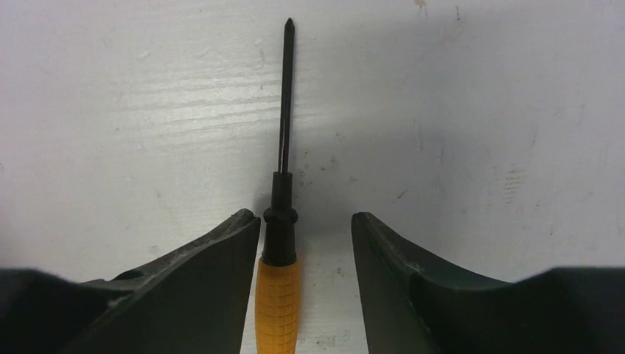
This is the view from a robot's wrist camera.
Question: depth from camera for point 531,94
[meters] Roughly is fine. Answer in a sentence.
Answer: In camera coordinates, point 531,94 has a depth of 0.14 meters.

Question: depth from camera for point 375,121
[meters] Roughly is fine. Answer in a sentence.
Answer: In camera coordinates, point 375,121 has a depth of 0.14 meters.

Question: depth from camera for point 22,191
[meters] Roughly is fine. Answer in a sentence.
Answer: In camera coordinates, point 22,191 has a depth of 0.16 meters.

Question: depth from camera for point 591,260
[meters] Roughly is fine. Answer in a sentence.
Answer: In camera coordinates, point 591,260 has a depth of 0.16 meters.

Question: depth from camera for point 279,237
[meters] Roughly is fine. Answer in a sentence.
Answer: In camera coordinates, point 279,237 has a depth of 0.14 meters.

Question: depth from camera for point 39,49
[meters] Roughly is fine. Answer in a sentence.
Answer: In camera coordinates, point 39,49 has a depth of 0.14 meters.

